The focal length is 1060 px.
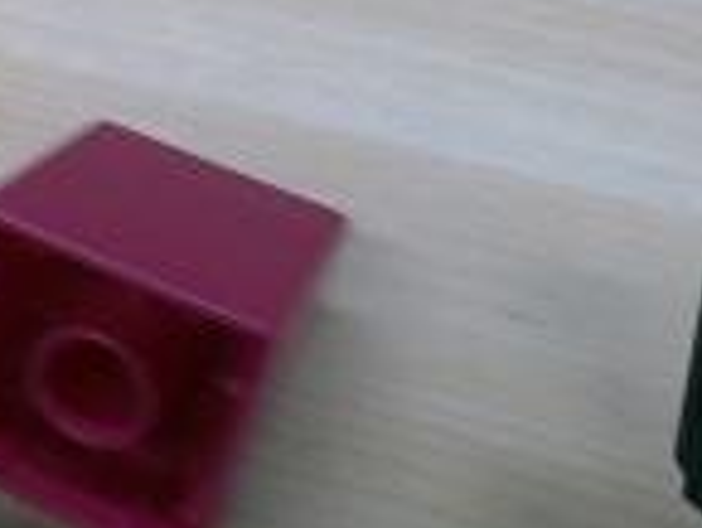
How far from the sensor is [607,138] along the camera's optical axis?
0.139 m

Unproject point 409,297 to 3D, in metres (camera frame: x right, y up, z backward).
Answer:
(0.006, -0.004, -0.129)

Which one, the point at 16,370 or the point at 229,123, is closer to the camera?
the point at 16,370

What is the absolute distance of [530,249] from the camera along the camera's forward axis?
0.132 metres

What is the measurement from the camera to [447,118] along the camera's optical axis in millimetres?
138

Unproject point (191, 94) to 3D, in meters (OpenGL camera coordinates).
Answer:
(-0.021, 0.022, -0.136)

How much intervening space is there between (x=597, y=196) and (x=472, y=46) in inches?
1.00

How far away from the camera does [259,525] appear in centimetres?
11.7

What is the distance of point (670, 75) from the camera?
5.61 inches

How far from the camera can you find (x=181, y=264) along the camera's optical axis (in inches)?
4.01

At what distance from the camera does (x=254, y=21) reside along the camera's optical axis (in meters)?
0.141

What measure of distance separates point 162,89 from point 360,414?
0.049 meters

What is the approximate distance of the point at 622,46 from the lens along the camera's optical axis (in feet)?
0.471

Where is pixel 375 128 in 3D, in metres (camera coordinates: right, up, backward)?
(0.003, 0.017, -0.136)

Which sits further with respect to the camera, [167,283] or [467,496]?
[467,496]

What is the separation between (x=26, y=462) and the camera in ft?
0.346

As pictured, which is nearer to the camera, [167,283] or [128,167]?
[167,283]

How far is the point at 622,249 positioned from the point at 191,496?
2.37 inches

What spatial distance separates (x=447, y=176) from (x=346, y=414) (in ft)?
0.108

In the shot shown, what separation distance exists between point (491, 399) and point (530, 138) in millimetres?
34

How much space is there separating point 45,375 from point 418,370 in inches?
1.75
